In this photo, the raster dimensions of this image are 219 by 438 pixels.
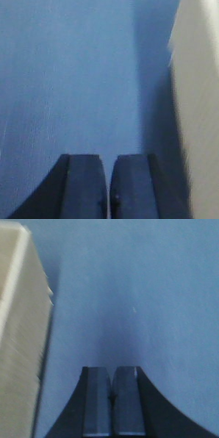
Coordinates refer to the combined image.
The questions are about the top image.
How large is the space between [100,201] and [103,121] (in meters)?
0.325

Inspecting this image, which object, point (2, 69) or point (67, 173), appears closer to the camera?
point (67, 173)

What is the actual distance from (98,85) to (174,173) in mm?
133

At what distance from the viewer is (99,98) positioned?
0.427 m

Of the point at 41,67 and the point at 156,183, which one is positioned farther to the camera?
the point at 41,67

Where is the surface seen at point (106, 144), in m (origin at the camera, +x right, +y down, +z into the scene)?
(-0.003, 0.038, 0.402)

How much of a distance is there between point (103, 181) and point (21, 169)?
0.307m

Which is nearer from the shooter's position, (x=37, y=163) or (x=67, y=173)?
(x=67, y=173)

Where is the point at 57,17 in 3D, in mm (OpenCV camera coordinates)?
(-69, -122, 472)

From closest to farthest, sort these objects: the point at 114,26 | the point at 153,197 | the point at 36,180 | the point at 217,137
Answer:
the point at 153,197 → the point at 217,137 → the point at 36,180 → the point at 114,26

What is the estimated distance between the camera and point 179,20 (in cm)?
38.3

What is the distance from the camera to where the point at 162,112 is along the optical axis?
1.392 ft

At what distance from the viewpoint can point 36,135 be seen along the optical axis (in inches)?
15.88

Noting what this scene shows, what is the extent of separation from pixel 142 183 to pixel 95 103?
0.331 metres

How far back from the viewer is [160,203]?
0.284ft

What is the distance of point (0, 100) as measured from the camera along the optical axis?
418 mm

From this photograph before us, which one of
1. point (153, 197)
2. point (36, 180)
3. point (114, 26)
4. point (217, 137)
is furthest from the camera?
point (114, 26)

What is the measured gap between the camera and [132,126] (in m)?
0.414

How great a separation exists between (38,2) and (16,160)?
0.219m

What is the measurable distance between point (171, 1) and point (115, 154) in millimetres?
246

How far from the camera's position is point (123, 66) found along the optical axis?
17.74 inches

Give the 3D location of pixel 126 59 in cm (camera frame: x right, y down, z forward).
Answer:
(2.2, -6.4, 45.7)

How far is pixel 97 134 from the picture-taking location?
40.7 cm
